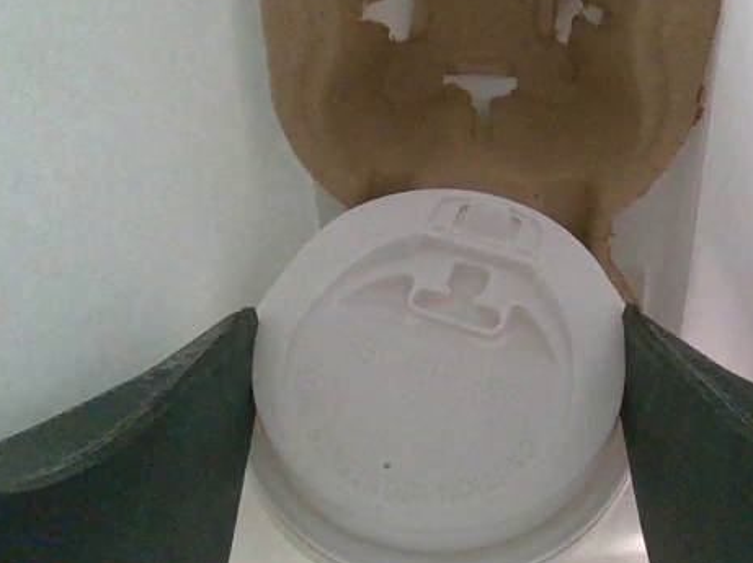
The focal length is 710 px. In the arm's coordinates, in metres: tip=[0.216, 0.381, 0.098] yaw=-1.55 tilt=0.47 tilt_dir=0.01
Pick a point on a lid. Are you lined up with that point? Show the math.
Lid: pixel (438, 356)
Spot straight below the gripper: (439, 326)
Offset right in the image: about 0.000 m
Offset up in the image: about -0.006 m
Image right, in the arm's axes = (cos(yaw), sin(yaw)) = (cos(-1.55), sin(-1.55)) = (0.021, -1.000)
Image up, in the arm's axes = (-sin(yaw), cos(yaw)) = (1.000, 0.021)
Move = offset right * image right + offset up * image up = 0.000 * (0.021, -1.000) + (-0.006) * (1.000, 0.021) = (-0.006, 0.000) m
Target = tip + move = (0.216, 0.381) + (-0.006, 0.000) = (0.210, 0.381) m
Length of the move = sqrt((-0.006)^2 + 0.000^2) = 0.006 m
Lined up (within 0.02 m)? 0.006 < 0.02, so yes
